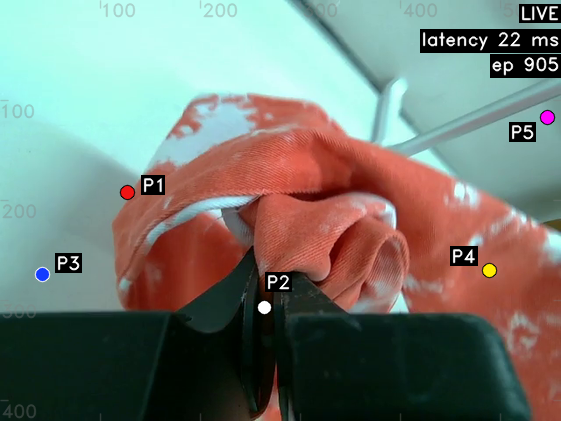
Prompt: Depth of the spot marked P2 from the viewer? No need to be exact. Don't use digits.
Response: One hundred six millimetres.

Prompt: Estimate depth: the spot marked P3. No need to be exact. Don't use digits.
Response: Two hundred forty millimetres.

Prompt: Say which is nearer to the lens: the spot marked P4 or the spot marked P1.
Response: The spot marked P4.

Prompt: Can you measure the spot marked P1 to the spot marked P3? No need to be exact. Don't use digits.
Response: Eighty-eight millimetres.

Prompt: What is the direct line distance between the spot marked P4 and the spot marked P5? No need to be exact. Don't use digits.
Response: Five hundred sixty-eight millimetres.

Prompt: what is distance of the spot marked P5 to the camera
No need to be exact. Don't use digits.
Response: Six hundred ten millimetres.

